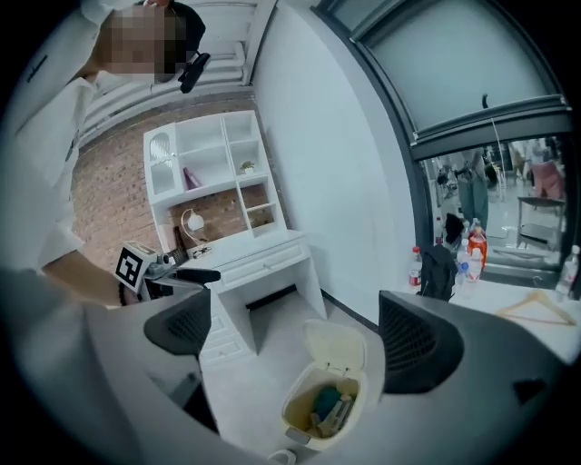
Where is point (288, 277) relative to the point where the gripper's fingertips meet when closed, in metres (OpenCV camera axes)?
(-0.065, 0.513, 1.369)

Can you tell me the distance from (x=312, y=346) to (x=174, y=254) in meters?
1.062

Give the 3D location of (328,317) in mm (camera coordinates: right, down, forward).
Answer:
(274, 743, 989)

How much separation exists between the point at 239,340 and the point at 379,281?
0.908 meters

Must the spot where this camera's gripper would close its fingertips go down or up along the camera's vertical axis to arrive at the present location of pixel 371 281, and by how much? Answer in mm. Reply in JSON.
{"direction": "down", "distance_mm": 245}

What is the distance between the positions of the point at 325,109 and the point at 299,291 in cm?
157.8

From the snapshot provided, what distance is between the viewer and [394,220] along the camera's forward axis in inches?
19.06

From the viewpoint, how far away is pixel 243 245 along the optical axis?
931 millimetres

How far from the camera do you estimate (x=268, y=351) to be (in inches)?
30.62

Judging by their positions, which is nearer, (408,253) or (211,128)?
(408,253)

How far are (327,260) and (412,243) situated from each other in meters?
0.603

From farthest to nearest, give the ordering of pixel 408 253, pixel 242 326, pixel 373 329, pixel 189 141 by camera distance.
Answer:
1. pixel 189 141
2. pixel 242 326
3. pixel 373 329
4. pixel 408 253

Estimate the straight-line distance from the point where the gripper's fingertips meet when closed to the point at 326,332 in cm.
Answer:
32.9

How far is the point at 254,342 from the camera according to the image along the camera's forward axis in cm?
87.6

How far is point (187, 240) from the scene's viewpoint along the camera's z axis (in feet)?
3.586

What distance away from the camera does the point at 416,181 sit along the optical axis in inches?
20.76

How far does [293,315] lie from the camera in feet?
3.665

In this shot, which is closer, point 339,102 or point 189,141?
point 339,102

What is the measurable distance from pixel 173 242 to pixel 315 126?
1288 mm

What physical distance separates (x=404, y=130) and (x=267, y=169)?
99.9cm

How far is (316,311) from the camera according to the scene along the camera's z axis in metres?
1.096

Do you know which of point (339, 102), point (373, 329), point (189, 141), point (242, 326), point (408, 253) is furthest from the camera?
point (189, 141)

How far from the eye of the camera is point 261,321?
44.29 inches

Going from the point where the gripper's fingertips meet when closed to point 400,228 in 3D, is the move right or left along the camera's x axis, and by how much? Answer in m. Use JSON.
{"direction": "right", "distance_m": 0.469}

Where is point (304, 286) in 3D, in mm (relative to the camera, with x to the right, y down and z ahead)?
(90, 545, 1189)

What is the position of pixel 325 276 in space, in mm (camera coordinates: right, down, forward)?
(264, 427, 1122)

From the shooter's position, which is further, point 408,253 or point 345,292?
point 345,292
